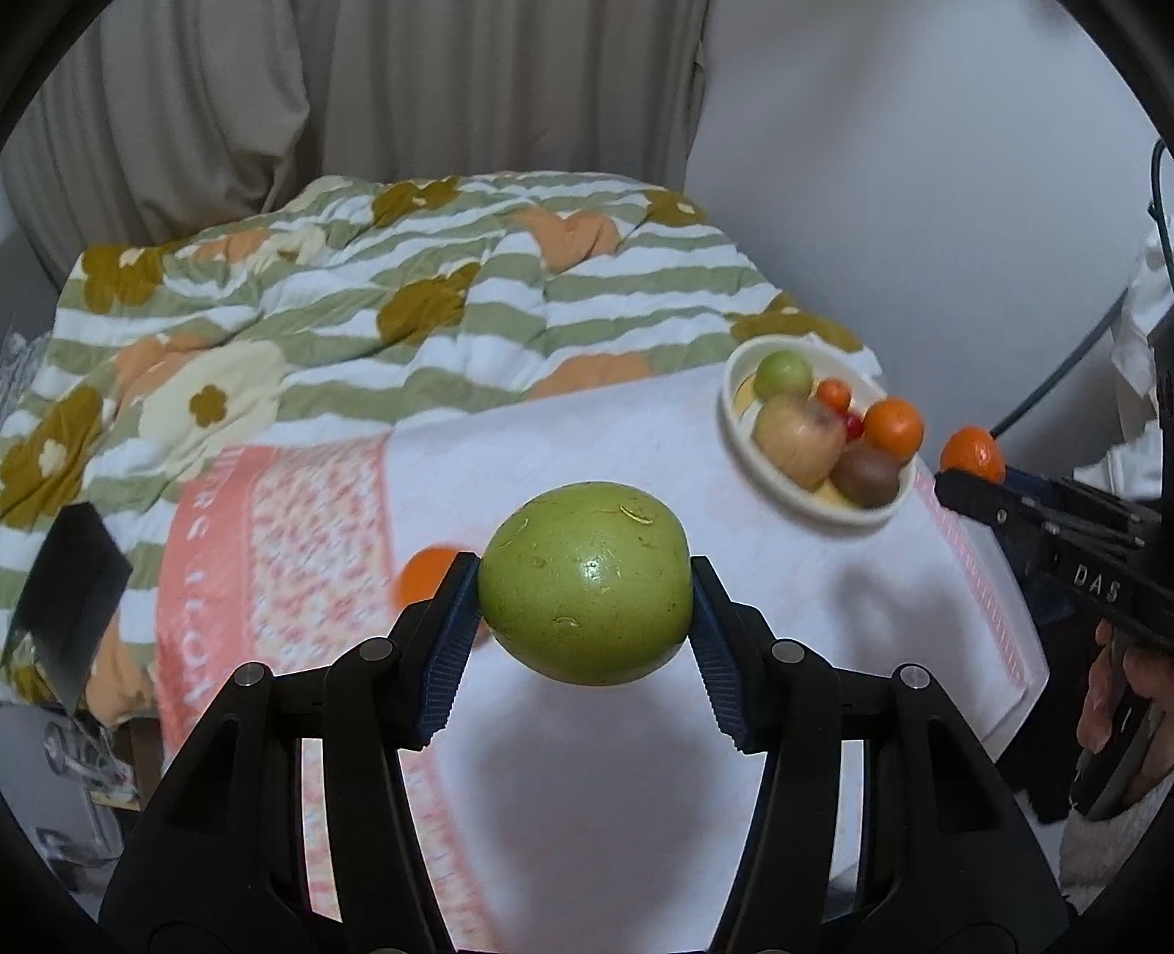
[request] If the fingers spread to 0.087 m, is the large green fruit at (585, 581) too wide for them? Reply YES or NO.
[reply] NO
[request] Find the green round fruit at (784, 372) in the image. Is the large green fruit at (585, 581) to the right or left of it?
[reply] left
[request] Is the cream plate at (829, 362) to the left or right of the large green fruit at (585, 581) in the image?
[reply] right
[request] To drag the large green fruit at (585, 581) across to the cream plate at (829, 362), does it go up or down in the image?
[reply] up
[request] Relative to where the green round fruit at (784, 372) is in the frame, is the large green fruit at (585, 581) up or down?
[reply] down
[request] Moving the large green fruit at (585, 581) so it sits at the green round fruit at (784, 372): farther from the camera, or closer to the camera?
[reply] farther
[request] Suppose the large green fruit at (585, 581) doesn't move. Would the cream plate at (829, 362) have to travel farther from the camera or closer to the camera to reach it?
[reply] closer
